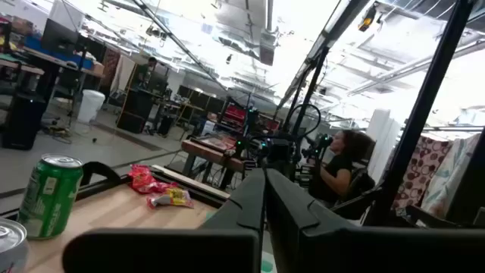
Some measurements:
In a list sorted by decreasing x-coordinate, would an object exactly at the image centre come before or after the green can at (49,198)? before
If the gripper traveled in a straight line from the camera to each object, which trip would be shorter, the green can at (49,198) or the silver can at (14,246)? the silver can
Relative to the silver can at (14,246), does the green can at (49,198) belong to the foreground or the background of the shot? the background
